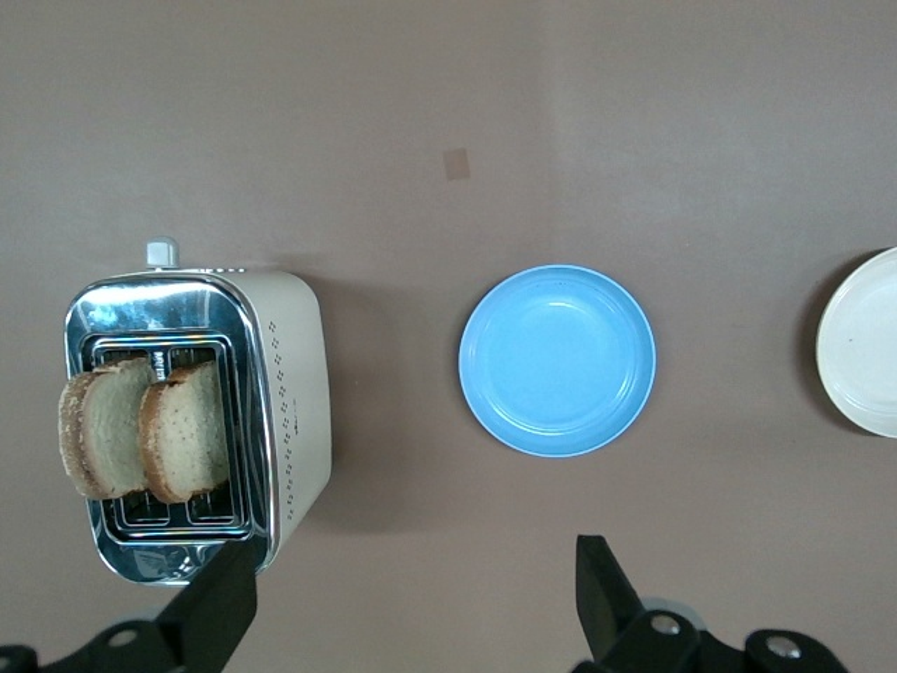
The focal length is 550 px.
(1) Tell me the width of the blue plate in the real world. Roughly is fine. Write numbers in words.
Solution: twenty centimetres
(2) What's the camera's distance to the toaster? Roughly is fine. Write numbers in words.
Solution: forty-five centimetres
(3) Q: distance between the blue plate located at x=559, y=359 and the toaster located at x=288, y=407? Roughly is fine. Write numbers in words.
Solution: twenty-eight centimetres
